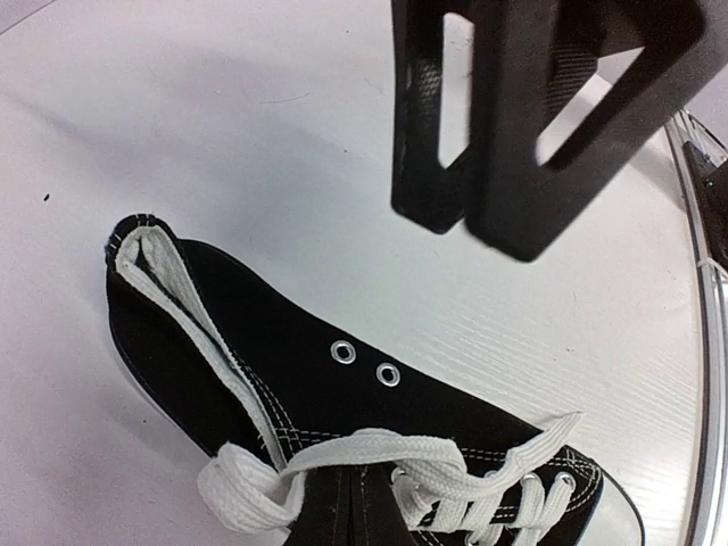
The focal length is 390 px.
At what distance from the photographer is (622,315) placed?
0.692ft

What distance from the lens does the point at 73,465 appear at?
116 mm

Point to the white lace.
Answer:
(245, 495)

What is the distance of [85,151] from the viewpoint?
0.612 ft

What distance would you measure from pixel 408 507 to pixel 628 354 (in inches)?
7.46

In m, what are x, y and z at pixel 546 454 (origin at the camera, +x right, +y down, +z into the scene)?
(0.073, 0.072, 0.124)

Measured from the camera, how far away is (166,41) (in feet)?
0.819

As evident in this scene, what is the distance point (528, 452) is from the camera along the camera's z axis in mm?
121

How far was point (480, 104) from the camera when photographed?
0.054 meters

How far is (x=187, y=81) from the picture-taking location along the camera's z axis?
0.229 m

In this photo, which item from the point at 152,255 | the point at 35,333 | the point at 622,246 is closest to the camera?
the point at 152,255

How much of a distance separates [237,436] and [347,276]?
9.5 cm

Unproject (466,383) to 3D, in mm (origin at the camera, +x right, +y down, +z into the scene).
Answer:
(52, 55, 170)

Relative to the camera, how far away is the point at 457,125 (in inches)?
10.31

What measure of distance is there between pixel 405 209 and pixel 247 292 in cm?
6.5

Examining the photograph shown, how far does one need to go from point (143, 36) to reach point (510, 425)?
0.362 metres

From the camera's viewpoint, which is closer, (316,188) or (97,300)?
(97,300)

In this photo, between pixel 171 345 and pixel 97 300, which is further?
pixel 97 300
